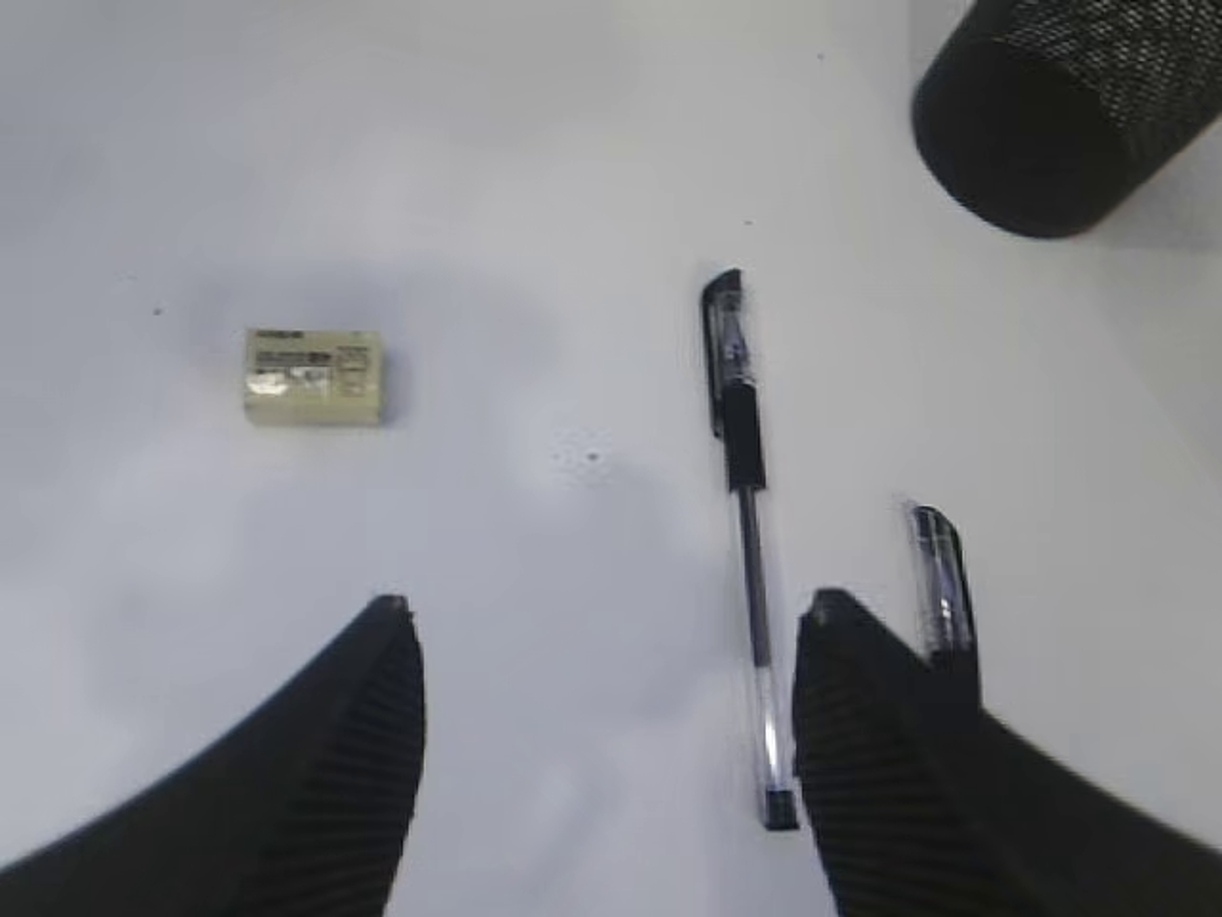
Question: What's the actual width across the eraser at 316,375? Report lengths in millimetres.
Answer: roughly 24 millimetres

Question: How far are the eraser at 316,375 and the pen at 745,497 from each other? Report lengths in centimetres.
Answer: approx 11.6 centimetres

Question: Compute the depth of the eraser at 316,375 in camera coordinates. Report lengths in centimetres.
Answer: Approximately 23.2 centimetres.

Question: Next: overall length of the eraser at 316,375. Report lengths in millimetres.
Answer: Estimated 34 millimetres.

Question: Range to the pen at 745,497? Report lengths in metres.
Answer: I'd estimate 0.253 metres.

